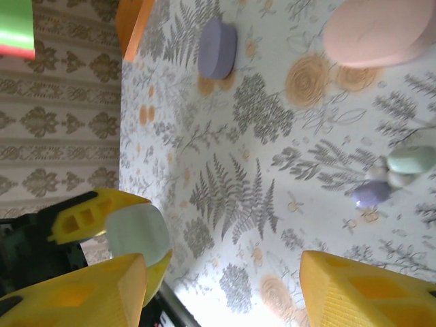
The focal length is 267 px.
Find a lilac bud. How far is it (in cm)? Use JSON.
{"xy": [371, 194], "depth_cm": 16.2}
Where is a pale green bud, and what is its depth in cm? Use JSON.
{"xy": [411, 161], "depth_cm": 14.5}
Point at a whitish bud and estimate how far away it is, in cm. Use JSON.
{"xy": [392, 178], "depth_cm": 15.5}
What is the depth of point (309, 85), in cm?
21.0
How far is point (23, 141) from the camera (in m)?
0.58
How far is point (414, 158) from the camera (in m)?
0.14
